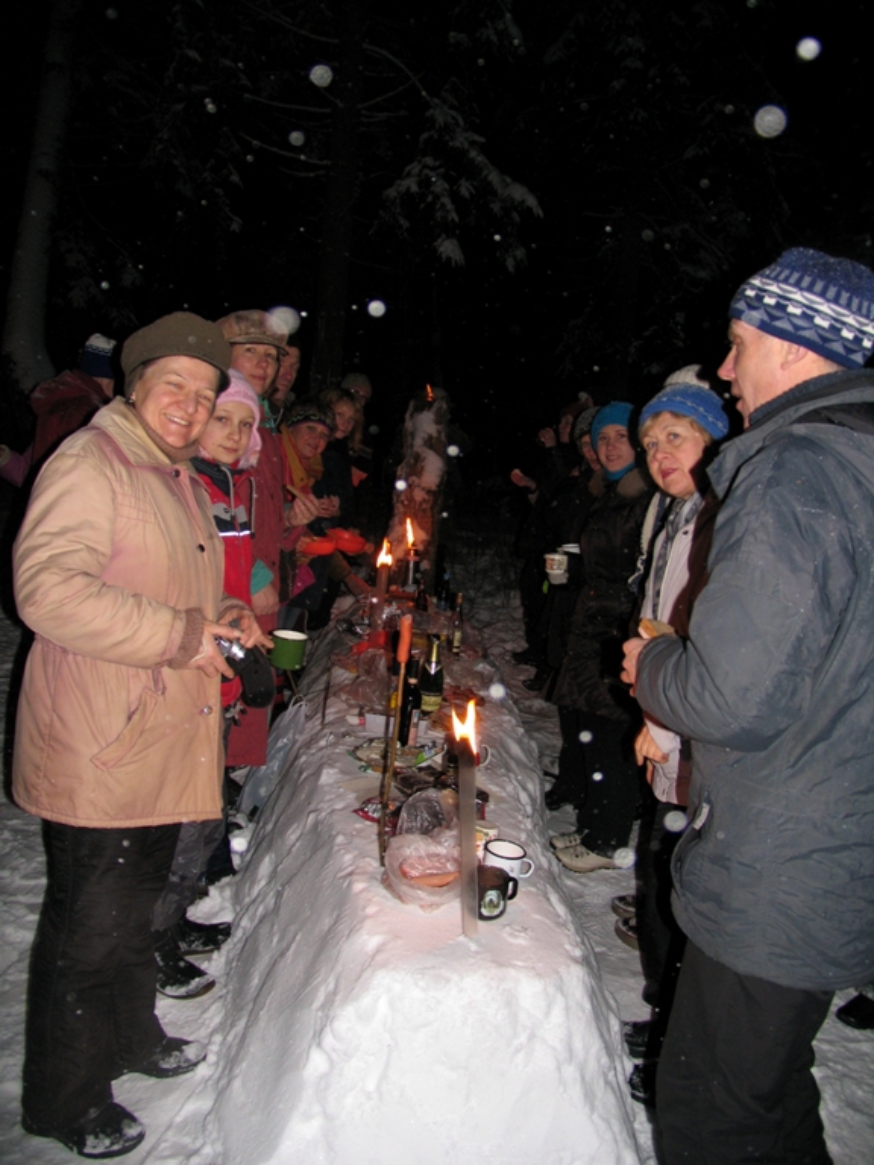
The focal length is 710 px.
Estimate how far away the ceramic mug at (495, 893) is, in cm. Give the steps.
Endpoints: (494, 866), (494, 920)
Actual size ≈ 16.3 cm
Size in pixels = 920 - 866 = 54 px
Distance from the camera = focal length × actual size / size in pixels = 710 × 16.3 / 54 = 214.3 cm
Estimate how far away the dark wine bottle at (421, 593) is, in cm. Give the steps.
Endpoints: (421, 579), (421, 611)
Actual size ≈ 22.4 cm
Size in pixels = 611 - 579 = 32 px
Distance from the camera = focal length × actual size / size in pixels = 710 × 22.4 / 32 = 497.0 cm
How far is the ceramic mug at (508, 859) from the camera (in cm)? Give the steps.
Endpoints: (484, 846), (533, 868)
Actual size ≈ 18.3 cm
Size in pixels = √((533 - 484)² + (868 - 846)²) = 54 px
Distance from the camera = focal length × actual size / size in pixels = 710 × 18.3 / 54 = 240.6 cm
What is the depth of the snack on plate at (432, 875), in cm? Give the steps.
Endpoints: (400, 871), (458, 879)
Actual size ≈ 17.9 cm
Size in pixels = √((458 - 400)² + (879 - 871)²) = 59 px
Distance from the camera = focal length × actual size / size in pixels = 710 × 17.9 / 59 = 215.4 cm
